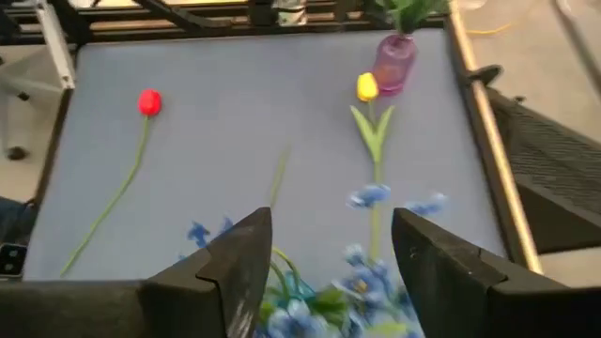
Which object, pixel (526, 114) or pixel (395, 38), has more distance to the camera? pixel (526, 114)
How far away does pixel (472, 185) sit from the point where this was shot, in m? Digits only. 0.500
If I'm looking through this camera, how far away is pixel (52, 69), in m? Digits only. 0.583
